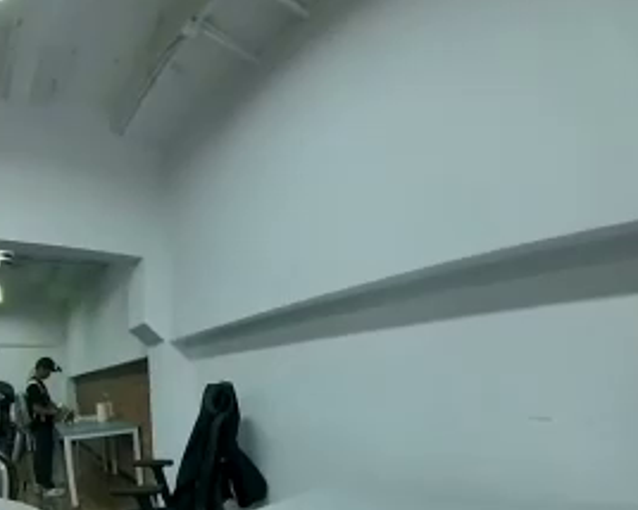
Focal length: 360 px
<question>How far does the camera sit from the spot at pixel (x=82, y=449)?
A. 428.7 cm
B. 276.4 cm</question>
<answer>A</answer>
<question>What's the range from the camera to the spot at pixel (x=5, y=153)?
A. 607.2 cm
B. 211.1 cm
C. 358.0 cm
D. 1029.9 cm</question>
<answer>B</answer>
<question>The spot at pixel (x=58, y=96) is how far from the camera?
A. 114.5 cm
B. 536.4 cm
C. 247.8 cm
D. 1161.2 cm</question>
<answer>C</answer>
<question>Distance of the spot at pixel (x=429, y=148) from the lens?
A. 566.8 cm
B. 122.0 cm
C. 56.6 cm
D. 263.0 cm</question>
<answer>B</answer>
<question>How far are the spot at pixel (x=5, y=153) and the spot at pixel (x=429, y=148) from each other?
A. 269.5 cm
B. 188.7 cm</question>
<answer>A</answer>
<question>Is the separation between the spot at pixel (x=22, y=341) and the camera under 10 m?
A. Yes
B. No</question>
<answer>A</answer>
